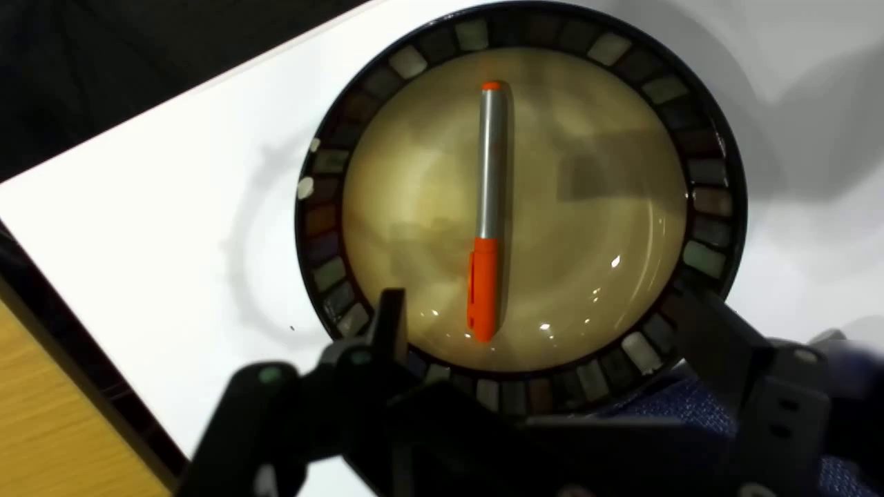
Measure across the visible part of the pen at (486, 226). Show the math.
Physical span ~ 13.9 cm
Edge pixels: (480, 341), (494, 82)
Span in pixels = sqrt((494 - 480)**2 + (341 - 82)**2) = 259 px
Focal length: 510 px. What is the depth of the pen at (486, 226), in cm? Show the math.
Depth = focal length * physical span / span in pixels = 510 * 13.9 / 259 = 27.4 cm
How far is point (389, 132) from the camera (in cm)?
24.3
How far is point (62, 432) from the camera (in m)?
0.345
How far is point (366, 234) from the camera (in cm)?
26.5
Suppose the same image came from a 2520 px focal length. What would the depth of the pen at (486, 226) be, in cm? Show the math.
Depth = focal length * physical span / span in pixels = 2520 * 13.9 / 259 = 135.2 cm
